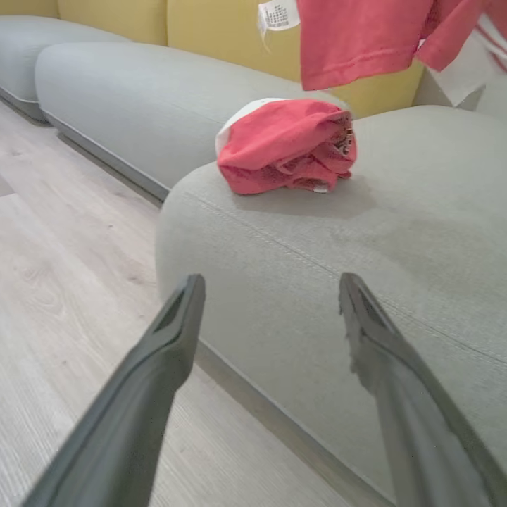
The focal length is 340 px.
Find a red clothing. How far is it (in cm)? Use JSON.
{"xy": [286, 144], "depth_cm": 38.8}
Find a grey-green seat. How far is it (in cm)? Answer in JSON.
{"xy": [452, 233], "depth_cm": 40.7}
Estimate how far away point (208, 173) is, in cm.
52.1
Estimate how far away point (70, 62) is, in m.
1.17
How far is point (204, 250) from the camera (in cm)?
46.4
